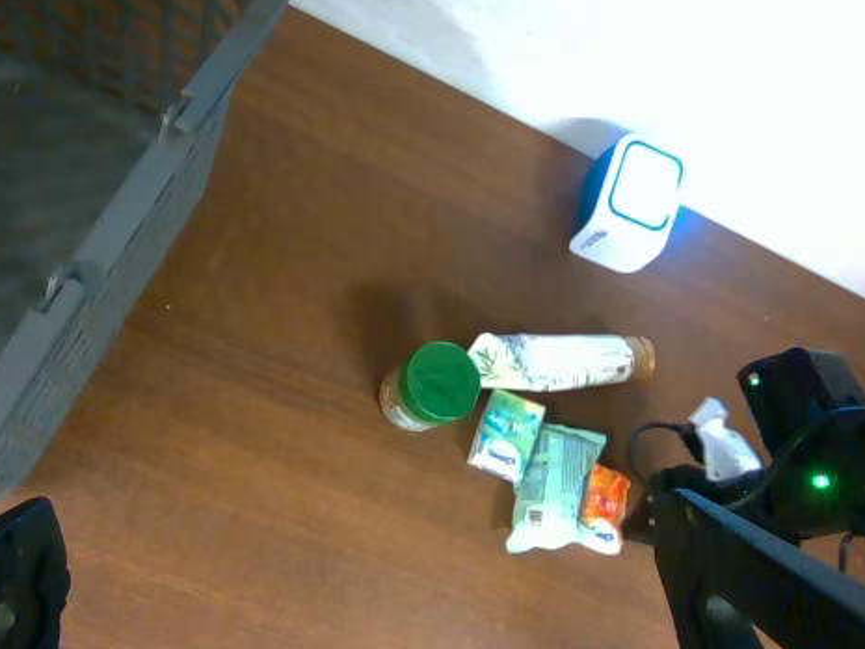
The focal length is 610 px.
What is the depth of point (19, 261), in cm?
51.4
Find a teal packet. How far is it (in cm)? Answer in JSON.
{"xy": [558, 486], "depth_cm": 54.5}
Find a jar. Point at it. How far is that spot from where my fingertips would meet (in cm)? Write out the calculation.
Where the fingertips would meet: pixel (360, 529), depth ≈ 9.5 cm
Jar: pixel (439, 384), depth ≈ 50.5 cm
Ahead = object depth - fingertip depth = 50.5 - 9.5 = 41.0 cm
Right of the fingertips ≈ 6.2 cm
Down from the fingertips ≈ 2.3 cm
Distance = √(ahead² + right² + down²) = √(41.0² + 6.2² + 2.3²) = 41.5 cm
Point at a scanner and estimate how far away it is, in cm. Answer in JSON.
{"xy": [627, 201], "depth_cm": 64.0}
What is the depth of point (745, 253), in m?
0.76
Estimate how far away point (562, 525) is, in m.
0.53
